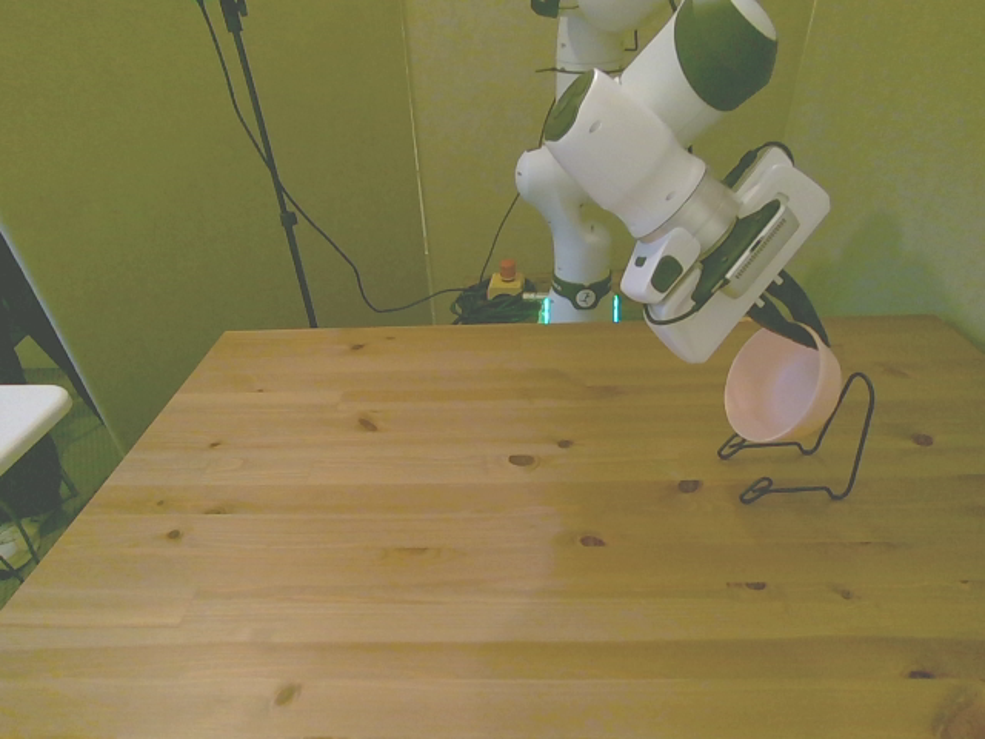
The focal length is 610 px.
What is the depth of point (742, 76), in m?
0.497
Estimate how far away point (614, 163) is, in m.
0.503
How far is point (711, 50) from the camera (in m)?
0.488
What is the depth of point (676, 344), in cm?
56.2
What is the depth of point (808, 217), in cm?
55.6
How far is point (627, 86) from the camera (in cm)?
55.4
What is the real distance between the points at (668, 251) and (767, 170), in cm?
12.0
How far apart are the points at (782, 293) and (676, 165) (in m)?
0.169
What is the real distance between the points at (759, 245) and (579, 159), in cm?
18.7
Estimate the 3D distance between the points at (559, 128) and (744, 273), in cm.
21.4
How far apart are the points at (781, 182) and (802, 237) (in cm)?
5.5
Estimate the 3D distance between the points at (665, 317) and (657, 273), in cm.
4.3
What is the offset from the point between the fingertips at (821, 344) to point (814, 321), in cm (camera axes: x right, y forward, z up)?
-1.6, -1.8, 2.1
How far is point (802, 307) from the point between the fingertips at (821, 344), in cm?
5.1
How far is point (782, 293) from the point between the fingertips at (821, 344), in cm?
7.5
